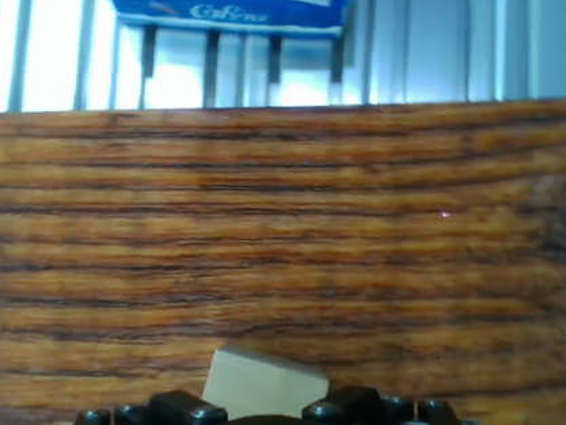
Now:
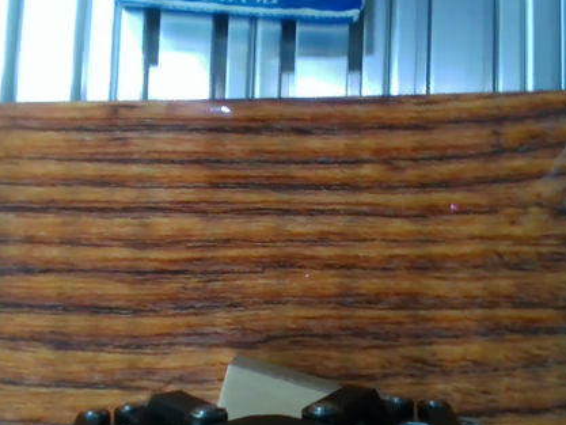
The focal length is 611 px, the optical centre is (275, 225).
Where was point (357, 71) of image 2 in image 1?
[338, 82]
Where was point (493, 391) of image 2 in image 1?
[464, 374]
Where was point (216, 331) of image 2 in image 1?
[206, 322]
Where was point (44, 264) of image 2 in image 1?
[46, 261]
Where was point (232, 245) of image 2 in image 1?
[222, 242]
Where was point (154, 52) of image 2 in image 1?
[150, 65]
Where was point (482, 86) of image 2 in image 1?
[454, 96]
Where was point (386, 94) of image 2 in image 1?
[365, 103]
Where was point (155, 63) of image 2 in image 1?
[151, 75]
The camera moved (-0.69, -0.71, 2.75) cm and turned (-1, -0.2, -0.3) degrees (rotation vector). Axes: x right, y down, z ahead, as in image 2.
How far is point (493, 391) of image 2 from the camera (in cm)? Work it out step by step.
Match in image 1: (464, 374)
Lens distortion: small
With the camera's turn undone = (464, 374) rotated by (1, 0.2, 0.3) degrees = (465, 364)
Disparity in x = 465 − 493 = -28 px
Pixels from centre = 465 − 275 = 190 px
Depth = (focal length × move right − pixels from centre × move ahead) ÷ disparity = (611 × (-0.69) − 190 × 2.75) ÷ (-28) = (-421.59 − 522.5) ÷ (-28) = -944.09 ÷ (-28) = 33.7 cm
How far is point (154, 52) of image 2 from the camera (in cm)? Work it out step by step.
Match in image 1: (150, 65)
Lens distortion: small
With the camera's turn undone = (150, 65) rotated by (1, 0.2, 0.3) degrees = (153, 53)
Disparity in x = 153 − 154 = -1 px, too small to triangulate
Depth ≈ 36.2 cm
